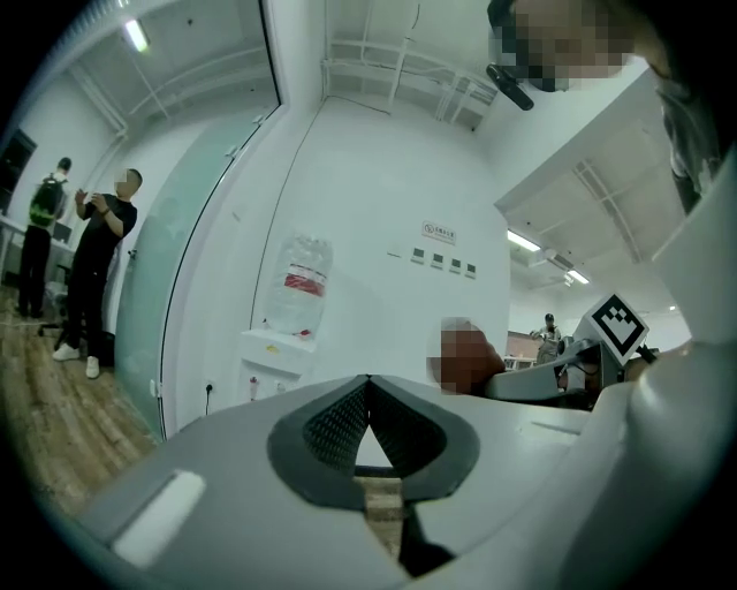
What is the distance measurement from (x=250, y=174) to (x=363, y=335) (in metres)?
1.206

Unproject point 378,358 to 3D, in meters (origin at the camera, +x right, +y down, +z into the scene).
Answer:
(0.063, 0.371, 0.922)

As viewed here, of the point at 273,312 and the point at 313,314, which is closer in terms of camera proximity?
the point at 273,312

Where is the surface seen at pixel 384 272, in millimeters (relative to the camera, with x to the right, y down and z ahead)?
(100, -113, 995)

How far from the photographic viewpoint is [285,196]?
985mm

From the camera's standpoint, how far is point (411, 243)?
3.423ft

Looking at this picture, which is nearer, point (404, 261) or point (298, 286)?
point (298, 286)

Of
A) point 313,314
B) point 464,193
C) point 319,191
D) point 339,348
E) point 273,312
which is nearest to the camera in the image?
point 273,312

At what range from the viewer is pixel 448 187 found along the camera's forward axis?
116.1 cm

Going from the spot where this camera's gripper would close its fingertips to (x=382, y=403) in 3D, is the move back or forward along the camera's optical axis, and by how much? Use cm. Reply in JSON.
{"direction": "back", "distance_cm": 2.4}

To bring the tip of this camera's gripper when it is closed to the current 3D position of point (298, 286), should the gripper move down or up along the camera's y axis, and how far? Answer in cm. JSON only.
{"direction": "up", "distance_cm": 7.6}

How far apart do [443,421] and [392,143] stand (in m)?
1.698

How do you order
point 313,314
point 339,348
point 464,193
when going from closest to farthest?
point 313,314 < point 339,348 < point 464,193

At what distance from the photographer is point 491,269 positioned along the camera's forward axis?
43.42 inches

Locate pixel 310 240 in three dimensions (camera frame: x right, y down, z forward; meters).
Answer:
(-0.241, -0.221, 0.707)

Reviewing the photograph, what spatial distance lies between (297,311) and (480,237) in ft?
4.293

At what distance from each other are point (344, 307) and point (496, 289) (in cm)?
107.5

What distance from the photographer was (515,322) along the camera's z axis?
2.576m

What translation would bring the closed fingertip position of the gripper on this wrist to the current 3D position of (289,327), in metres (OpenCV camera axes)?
(-0.329, 0.096, 0.570)

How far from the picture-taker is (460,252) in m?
1.082

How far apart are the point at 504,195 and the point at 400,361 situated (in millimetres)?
1536

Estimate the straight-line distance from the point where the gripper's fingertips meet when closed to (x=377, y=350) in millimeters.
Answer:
863

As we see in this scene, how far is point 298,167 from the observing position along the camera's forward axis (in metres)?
1.028

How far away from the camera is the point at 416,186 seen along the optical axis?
1.119m

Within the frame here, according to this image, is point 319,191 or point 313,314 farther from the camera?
point 319,191

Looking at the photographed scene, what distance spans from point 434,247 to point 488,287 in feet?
1.621

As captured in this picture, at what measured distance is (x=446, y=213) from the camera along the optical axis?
1.116 m
